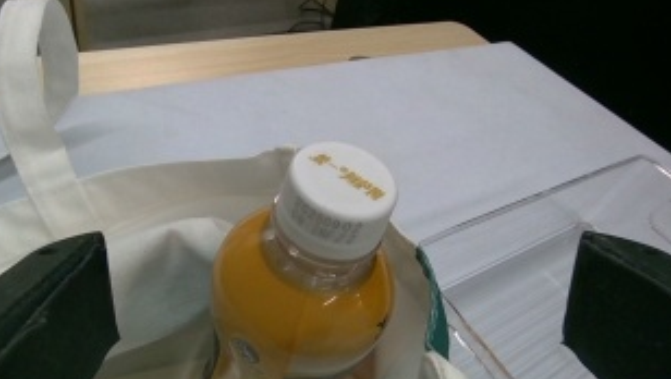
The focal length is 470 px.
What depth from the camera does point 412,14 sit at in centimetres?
124.6

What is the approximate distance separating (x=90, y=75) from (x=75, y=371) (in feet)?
1.314

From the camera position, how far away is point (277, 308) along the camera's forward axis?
12.9cm

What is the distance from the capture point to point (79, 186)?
0.714 feet

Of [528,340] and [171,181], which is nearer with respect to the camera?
[171,181]

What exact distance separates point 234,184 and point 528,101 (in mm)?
450

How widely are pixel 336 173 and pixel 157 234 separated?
0.100 m

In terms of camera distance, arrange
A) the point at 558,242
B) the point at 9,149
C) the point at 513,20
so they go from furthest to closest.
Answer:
the point at 513,20
the point at 558,242
the point at 9,149

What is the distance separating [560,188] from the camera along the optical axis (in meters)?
0.458

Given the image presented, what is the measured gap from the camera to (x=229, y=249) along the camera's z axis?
0.141m

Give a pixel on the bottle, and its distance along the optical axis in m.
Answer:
(301, 306), 0.129 m

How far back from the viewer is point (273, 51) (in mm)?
520

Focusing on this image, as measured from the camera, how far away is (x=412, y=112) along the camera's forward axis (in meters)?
0.482

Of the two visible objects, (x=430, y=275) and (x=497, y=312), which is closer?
(x=430, y=275)

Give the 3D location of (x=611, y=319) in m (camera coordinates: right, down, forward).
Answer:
(0.046, 0.022, 0.082)

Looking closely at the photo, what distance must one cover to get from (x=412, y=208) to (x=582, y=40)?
735 millimetres

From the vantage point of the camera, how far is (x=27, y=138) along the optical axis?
21.0 cm

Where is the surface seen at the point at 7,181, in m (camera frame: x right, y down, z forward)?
(-0.210, -0.005, 0.283)
